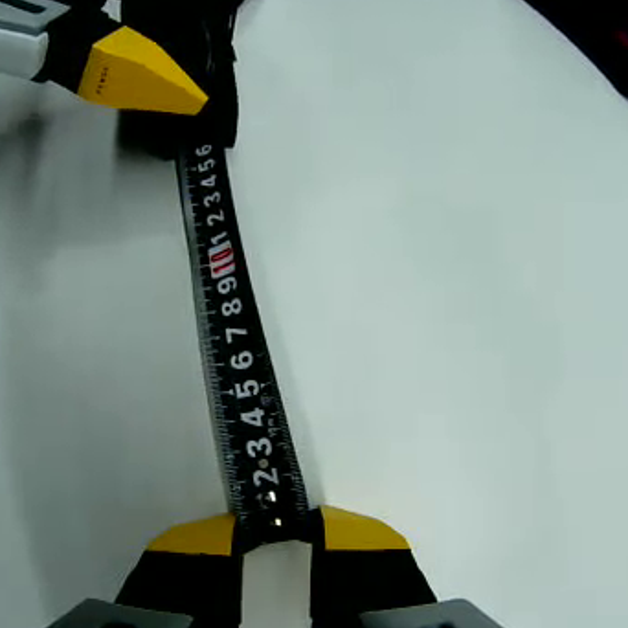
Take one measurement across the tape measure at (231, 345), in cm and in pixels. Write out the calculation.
Physical size ~ 2.1 cm
Edges: (203, 352), (264, 338)
Size in pixels = sqrt((264 - 203)**2 + (352 - 338)**2) = 63 px
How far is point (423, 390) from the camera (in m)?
0.137
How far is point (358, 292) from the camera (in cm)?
14.9
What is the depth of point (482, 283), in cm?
14.9
